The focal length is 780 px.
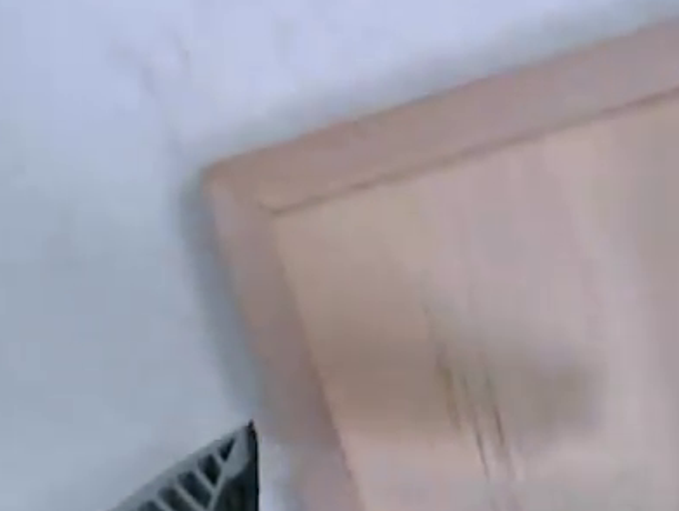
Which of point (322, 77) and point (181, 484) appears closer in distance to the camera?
point (181, 484)

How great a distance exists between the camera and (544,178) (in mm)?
133

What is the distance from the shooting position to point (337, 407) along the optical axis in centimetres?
13.6

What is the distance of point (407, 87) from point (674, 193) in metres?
0.05

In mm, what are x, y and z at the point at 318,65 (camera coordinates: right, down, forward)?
(-3, -31, 131)

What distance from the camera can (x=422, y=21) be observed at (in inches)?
5.13

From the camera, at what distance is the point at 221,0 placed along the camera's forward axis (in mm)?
129

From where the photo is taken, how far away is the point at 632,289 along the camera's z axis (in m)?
0.14

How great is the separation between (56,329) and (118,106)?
4.0 centimetres

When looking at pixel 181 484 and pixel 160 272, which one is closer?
pixel 181 484

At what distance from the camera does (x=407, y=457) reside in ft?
0.45

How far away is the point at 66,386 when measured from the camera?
13.5cm

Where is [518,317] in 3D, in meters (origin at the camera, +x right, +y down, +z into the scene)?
(0.031, 0.011, 0.135)

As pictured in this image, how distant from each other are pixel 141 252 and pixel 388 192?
43 mm

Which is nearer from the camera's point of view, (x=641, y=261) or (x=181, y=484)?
(x=181, y=484)

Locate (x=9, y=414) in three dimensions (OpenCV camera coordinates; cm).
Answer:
(-5.9, 2.8, 13.5)

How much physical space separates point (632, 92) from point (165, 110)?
7.6 cm

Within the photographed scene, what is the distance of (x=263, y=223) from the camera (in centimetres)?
13.3

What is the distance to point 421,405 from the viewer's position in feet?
0.45

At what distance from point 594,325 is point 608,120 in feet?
0.11

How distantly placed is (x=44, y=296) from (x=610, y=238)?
0.317ft
